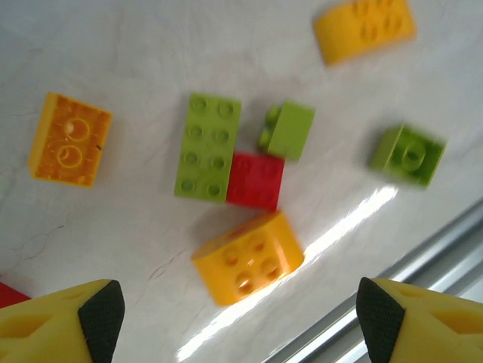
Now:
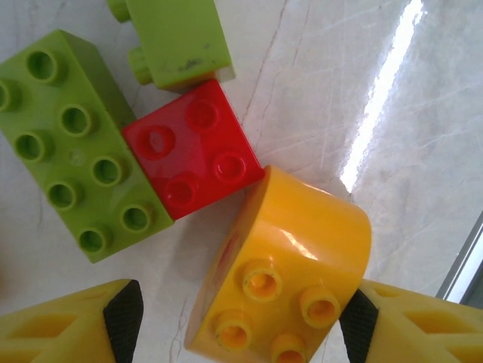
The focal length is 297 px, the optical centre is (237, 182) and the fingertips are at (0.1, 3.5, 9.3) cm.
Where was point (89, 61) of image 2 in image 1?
[238, 117]
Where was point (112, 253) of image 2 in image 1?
[187, 197]
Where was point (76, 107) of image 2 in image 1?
[227, 132]
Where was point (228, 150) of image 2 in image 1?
[270, 191]
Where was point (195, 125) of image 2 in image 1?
[264, 172]
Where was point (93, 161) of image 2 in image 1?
[217, 155]
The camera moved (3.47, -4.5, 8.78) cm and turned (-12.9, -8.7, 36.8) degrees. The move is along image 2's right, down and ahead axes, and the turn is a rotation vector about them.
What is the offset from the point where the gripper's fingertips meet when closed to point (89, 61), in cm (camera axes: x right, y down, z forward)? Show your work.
Match in image 1: (238, 117)
Lens distortion: small
Corrected for the turn = (238, 117) rotated by (12.9, 8.7, -36.8) degrees = (218, 46)
Parallax in x = 218 - 89 = 129 px
Pixels from centre = 218 - 237 = -19 px
Depth = (focal length * move right - pixels from centre * move ahead) / parallax = (297 * 3.47 - (-19) * 8.78) / 129 = (1030.59 - (-166.82)) / 129 = 1197.41 / 129 = 9.3 cm
Right of the camera = (x - centre x) * depth / focal length = (89 - 237) * 9.3 / 297 = -4.6 cm
Down from the camera = (y - centre y) * depth / focal length = (61 - 182) * 9.3 / 297 = -3.8 cm
Offset = (right, down, depth) - fingertips = (-4.6, -3.8, 9.3) - (0.1, 3.5, 9.3) = (-4.7, -7.3, 0.0) cm
Would the fingertips close on that exact spot? no
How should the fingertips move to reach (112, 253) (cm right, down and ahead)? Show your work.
Match in image 1: (187, 197)
Lens distortion: small
Corrected for the turn = (187, 197) rotated by (12.9, 8.7, -36.8) degrees = (228, 147)
Parallax in x = 228 - 112 = 116 px
Pixels from centre = 228 - 237 = -9 px
Depth = (focal length * move right - pixels from centre * move ahead) / parallax = (297 * 3.47 - (-9) * 8.78) / 116 = (1030.59 - (-79.02)) / 116 = 1109.61 / 116 = 9.6 cm
Right of the camera = (x - centre x) * depth / focal length = (112 - 237) * 9.6 / 297 = -4.0 cm
Down from the camera = (y - centre y) * depth / focal length = (253 - 182) * 9.6 / 297 = 2.3 cm
Offset = (right, down, depth) - fingertips = (-4.0, 2.3, 9.6) - (0.1, 3.5, 9.3) = (-4.1, -1.2, 0.3) cm
Would the fingertips close on that exact spot? maybe
